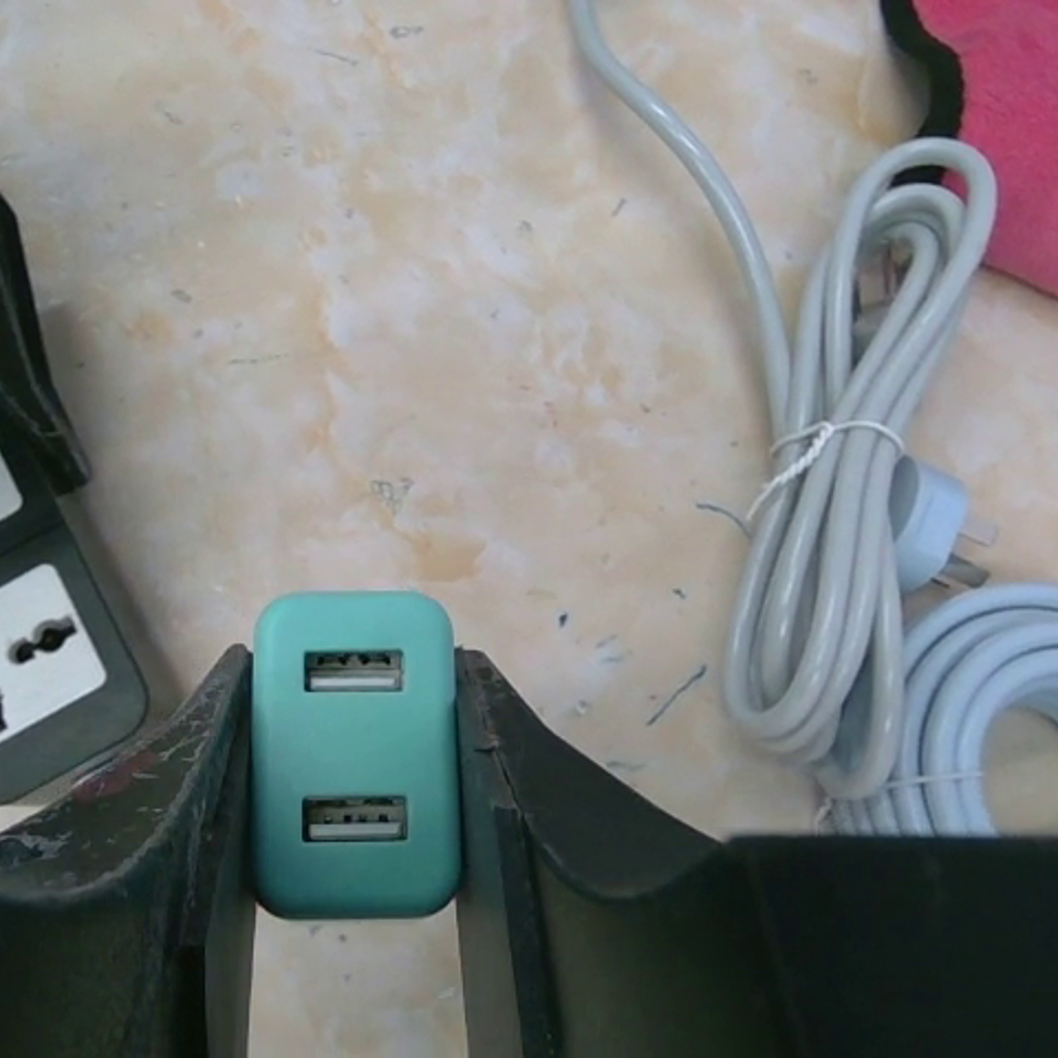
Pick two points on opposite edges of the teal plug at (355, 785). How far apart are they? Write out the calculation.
Physical span ≈ 3.8 cm
Edge pixels: (355, 594), (355, 918)
Span in the image = 918 − 594 = 324 px
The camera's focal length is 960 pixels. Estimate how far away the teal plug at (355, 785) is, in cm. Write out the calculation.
Distance = focal length × physical span / span in the image = 960 × 3.8 / 324 = 11.3 cm
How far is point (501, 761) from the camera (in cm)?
9.7
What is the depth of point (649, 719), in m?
0.271
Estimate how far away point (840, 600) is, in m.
0.229
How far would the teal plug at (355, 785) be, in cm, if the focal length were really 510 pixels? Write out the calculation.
Distance = focal length × physical span / span in the image = 510 × 3.8 / 324 = 6.0 cm
